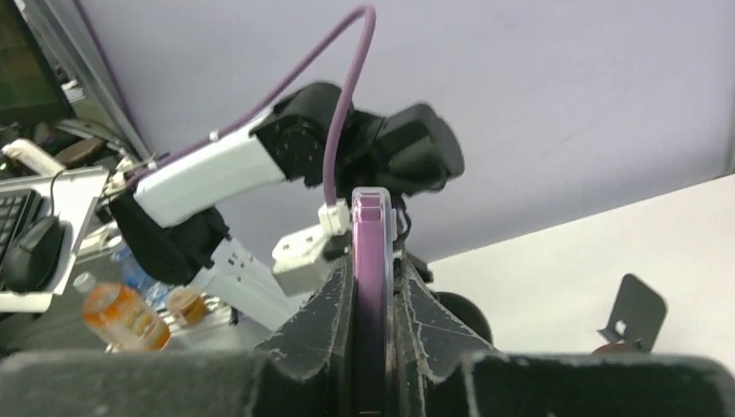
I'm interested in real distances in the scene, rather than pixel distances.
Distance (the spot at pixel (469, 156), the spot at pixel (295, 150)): 0.507 m
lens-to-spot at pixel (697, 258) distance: 0.705 m
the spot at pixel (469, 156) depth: 0.835 m
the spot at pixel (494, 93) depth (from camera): 0.772 m
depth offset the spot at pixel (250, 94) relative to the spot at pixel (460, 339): 0.667 m
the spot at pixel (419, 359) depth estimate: 0.073 m
